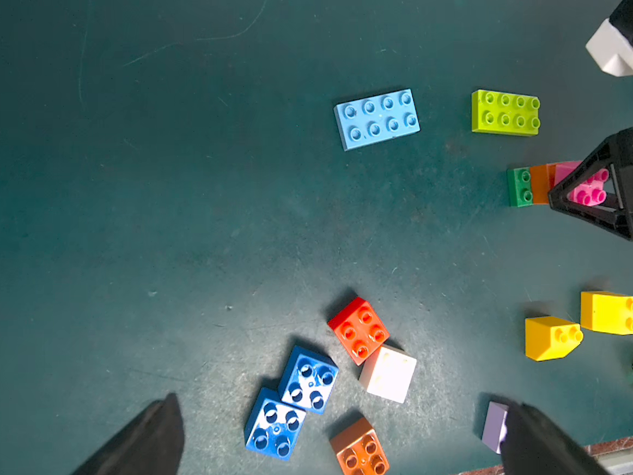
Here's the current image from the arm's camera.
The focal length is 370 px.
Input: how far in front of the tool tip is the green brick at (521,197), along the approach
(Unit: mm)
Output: 222
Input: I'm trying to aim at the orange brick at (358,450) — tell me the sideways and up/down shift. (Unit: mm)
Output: right: 11 and down: 171
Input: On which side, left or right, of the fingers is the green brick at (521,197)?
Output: right
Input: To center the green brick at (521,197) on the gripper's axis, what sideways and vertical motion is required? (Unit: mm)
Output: right: 151 and down: 36
